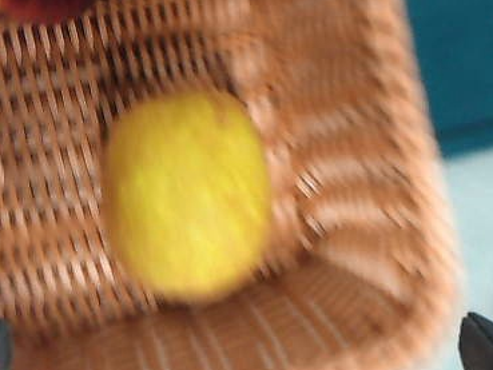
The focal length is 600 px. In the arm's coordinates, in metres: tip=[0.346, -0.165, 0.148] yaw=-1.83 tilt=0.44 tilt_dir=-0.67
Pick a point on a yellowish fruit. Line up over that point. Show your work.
Yellowish fruit: at (186, 194)
Spot straight below the gripper: (199, 288)
Error right in the image ≈ -0.005 m
Error up in the image ≈ 0.030 m
Image right, in the arm's axes = (cos(yaw), sin(yaw)) = (cos(-1.83), sin(-1.83)) = (-0.256, -0.967)
Image up, in the arm's axes = (-sin(yaw), cos(yaw)) = (0.967, -0.256)
Move = error right × image right + error up × image up = -0.005 × (-0.256, -0.967) + 0.030 × (0.967, -0.256) = (0.030, -0.003) m
Goal = tip + move = (0.346, -0.165) + (0.030, -0.003) = (0.376, -0.168) m
Length of the move = √(0.030² + (-0.003)²) = 0.030 m
Lined up before moving (within 0.02 m)? 0.030 ≥ 0.02, so no
